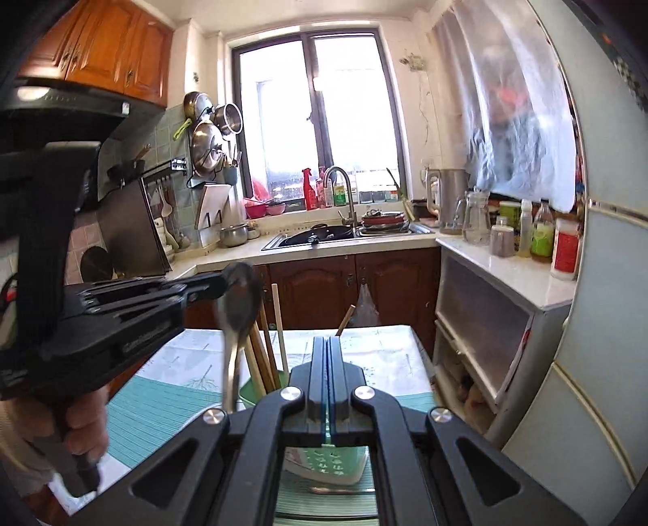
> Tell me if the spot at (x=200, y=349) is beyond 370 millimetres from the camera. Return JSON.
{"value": true}
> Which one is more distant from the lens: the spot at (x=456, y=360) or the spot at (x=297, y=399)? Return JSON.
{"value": "spot at (x=456, y=360)"}
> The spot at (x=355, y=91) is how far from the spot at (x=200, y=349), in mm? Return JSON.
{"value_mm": 1716}
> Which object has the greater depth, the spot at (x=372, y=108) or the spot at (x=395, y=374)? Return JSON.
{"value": "spot at (x=372, y=108)"}
